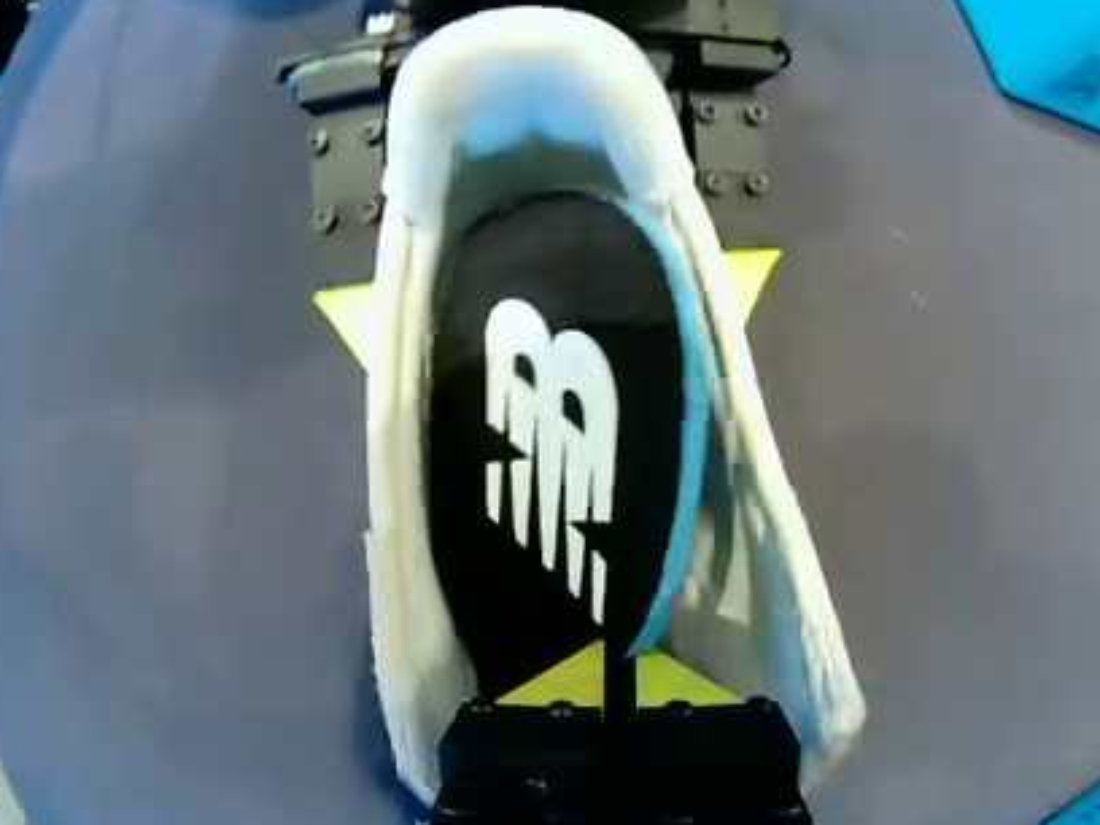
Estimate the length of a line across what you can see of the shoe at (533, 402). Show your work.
Physical size ≈ 6.9 cm
Opposite edges: (368, 414), (756, 388)
Size in the image = √((756 − 368)² + (414 − 388)²) = 389 px
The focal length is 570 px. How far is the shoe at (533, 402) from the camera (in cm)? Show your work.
Depth = focal length × physical size ÷ size in the image = 570 × 6.9 ÷ 389 = 10.1 cm
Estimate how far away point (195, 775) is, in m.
0.160
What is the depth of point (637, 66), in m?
0.073
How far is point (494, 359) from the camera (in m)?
0.102
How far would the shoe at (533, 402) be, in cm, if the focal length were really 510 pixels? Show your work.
Depth = focal length × physical size ÷ size in the image = 510 × 6.9 ÷ 389 = 9.0 cm
